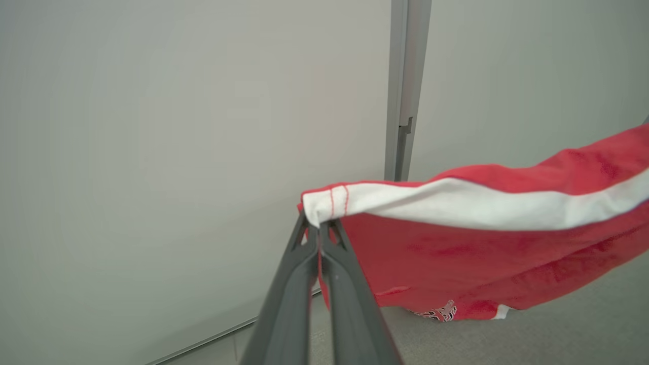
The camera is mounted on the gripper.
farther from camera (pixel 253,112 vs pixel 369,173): pixel 369,173
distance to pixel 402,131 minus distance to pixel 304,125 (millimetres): 86
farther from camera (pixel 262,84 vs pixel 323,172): pixel 323,172
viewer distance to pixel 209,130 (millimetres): 319
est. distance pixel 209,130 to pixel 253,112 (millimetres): 60
